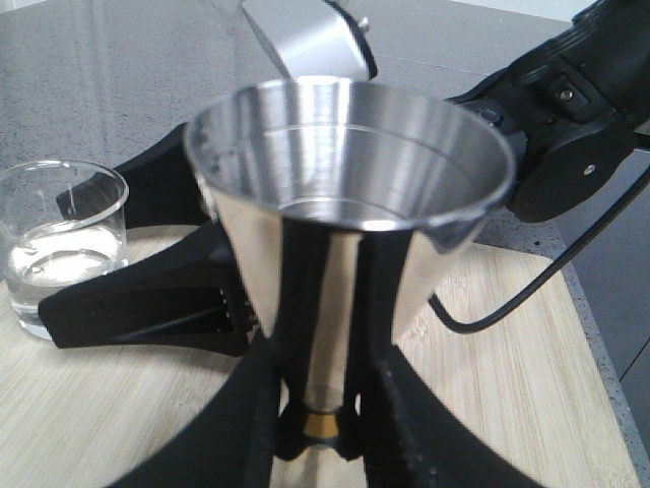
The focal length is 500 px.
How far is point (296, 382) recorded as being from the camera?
8.8cm

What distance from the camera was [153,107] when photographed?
448mm

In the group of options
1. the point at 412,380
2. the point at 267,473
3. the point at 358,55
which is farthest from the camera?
the point at 358,55

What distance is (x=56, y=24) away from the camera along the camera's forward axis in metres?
0.593

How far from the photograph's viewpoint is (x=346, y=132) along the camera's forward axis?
0.113 meters

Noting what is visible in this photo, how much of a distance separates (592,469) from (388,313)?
168 millimetres

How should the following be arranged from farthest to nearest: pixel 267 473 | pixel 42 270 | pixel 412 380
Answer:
pixel 42 270, pixel 412 380, pixel 267 473

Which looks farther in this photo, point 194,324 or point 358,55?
point 194,324

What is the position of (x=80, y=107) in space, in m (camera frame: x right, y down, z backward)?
(-0.206, -0.098, -0.426)

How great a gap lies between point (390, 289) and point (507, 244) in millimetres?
298

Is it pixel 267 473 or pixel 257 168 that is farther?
pixel 257 168

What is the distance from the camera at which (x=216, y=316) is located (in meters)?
0.192

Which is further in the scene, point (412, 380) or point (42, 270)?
point (42, 270)

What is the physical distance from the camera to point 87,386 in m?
0.191

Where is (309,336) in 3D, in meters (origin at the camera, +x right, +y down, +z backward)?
(-0.003, 0.018, -0.081)

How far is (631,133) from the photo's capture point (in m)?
0.233

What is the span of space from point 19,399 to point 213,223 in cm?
9.5

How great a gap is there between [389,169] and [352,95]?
18 millimetres

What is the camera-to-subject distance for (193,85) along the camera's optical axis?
19.84 inches

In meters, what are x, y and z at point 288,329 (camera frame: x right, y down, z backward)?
(-0.006, 0.018, -0.083)

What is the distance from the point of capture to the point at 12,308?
215 millimetres

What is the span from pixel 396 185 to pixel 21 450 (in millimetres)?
154

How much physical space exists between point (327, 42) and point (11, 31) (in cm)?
54.3
